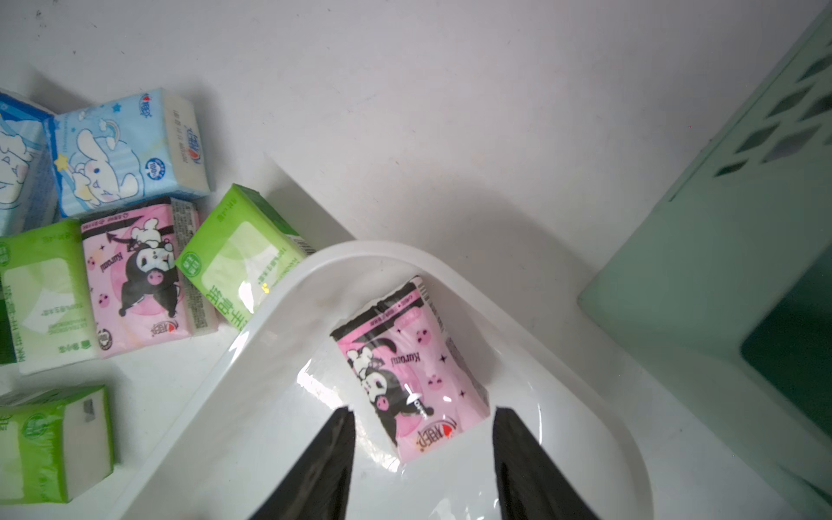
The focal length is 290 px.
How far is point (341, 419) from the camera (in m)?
0.09
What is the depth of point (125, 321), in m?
0.15
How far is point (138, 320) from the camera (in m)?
0.15
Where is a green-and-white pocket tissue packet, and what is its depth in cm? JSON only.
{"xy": [244, 250], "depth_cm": 14.8}
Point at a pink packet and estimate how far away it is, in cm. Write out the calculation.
Location: (429, 399)
Edge pixels: (368, 395), (454, 345)
Size in the image = sqrt((454 - 368)^2 + (395 - 345)^2) = 99 px
True size ≈ 4.7 cm
Depth = focal length * true size / size in the image = 290 * 4.7 / 99 = 13.8 cm
